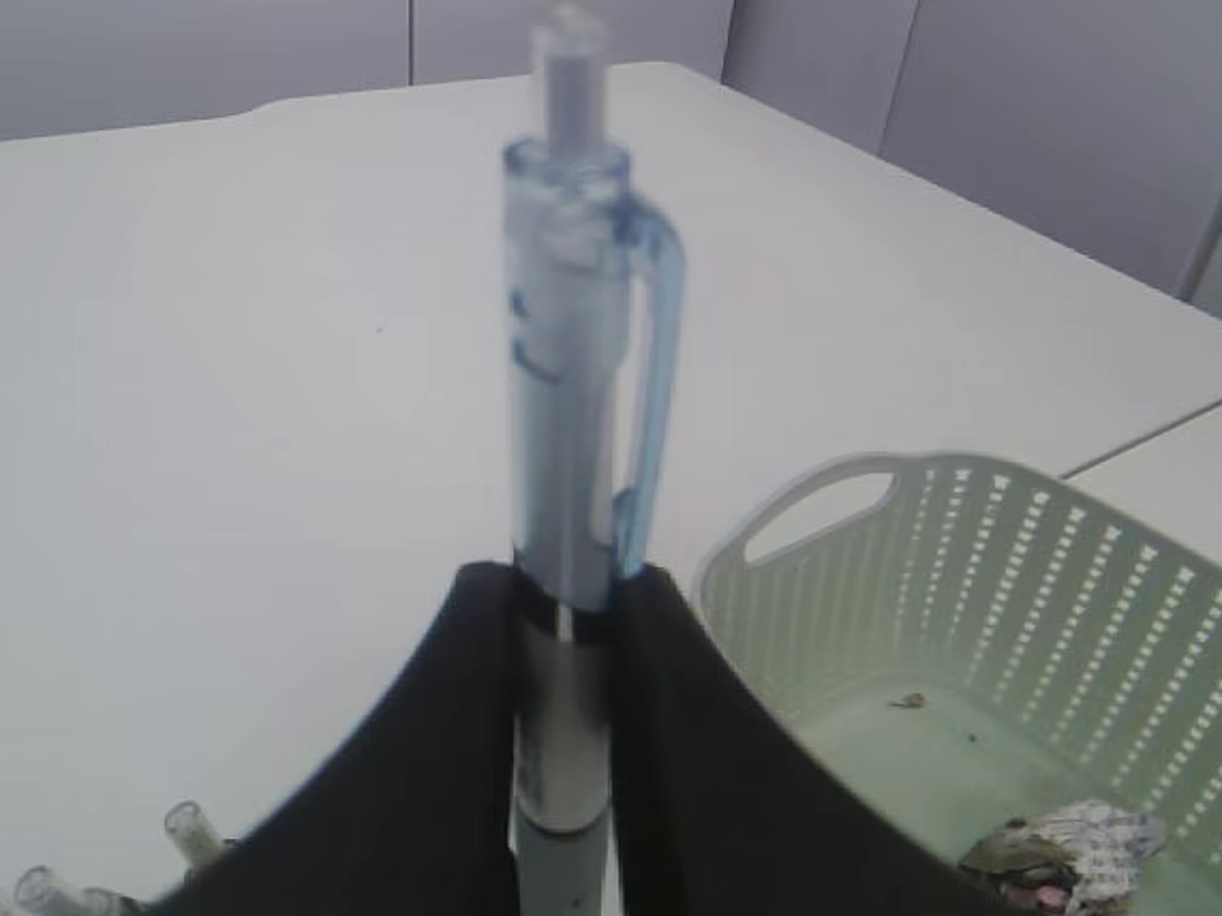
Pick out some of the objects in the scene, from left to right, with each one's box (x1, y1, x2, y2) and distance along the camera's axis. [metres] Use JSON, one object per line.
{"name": "small metal cylinder", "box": [165, 800, 225, 869], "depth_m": 0.163}
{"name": "crumpled snack wrapper", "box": [961, 800, 1166, 916], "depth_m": 0.304}

